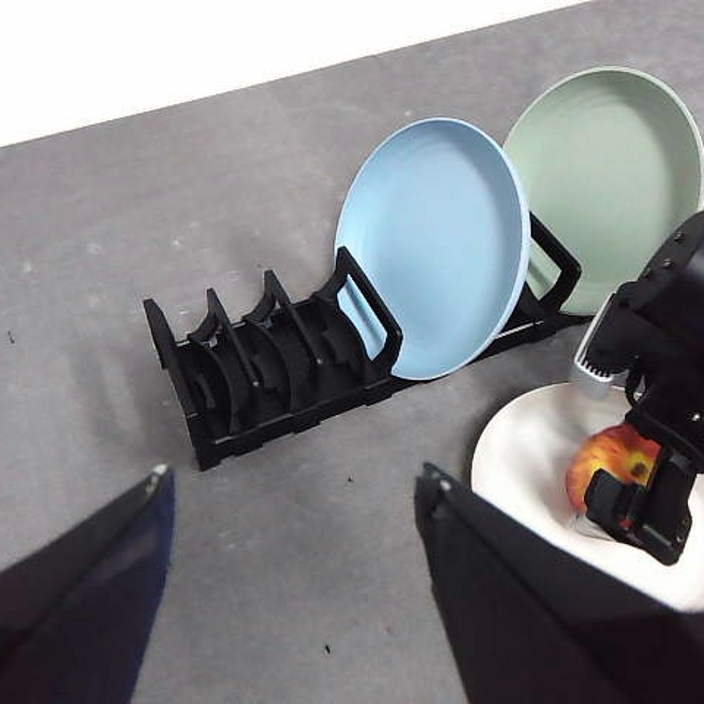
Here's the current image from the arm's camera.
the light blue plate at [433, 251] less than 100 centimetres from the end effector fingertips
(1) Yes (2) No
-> 1
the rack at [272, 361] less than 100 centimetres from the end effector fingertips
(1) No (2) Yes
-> 2
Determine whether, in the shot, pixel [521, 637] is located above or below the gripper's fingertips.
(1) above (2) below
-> 2
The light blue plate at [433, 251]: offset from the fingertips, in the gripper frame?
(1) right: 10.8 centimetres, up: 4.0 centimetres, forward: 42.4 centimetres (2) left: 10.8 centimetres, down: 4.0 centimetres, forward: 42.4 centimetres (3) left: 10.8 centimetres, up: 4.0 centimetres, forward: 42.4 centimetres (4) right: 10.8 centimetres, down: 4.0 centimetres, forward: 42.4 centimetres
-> 4
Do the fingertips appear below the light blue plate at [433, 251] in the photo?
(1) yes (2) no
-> 1
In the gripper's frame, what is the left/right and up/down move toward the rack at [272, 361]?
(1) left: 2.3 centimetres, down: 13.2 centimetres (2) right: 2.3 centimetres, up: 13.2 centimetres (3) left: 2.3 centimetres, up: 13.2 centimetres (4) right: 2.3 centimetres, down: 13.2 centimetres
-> 1
